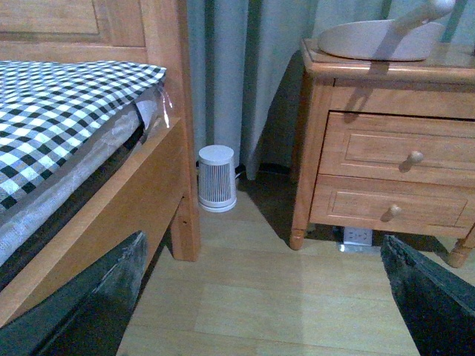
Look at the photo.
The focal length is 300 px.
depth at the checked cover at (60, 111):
11.6 in.
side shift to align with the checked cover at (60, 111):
7.3 in to the left.
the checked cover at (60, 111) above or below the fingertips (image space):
Above.
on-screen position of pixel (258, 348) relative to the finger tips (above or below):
Below.
